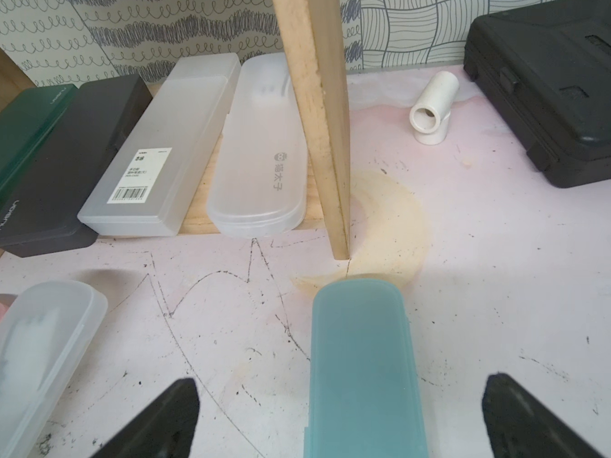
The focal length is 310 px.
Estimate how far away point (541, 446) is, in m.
0.065
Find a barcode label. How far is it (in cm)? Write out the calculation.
Position in the image: (149, 160)
Edges: (125, 203), (157, 148)
Apparent size = sqrt((157 - 125)^2 + (203 - 148)^2) = 64 px
True size: about 5.2 cm
Depth = focal length * true size / apparent size = 310 * 5.2 / 64 = 25.2 cm
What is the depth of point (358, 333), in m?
0.231
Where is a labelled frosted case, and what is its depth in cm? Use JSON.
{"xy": [140, 199], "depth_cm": 23.1}
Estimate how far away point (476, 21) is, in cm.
38.2
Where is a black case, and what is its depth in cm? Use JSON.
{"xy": [610, 108], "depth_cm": 26.8}
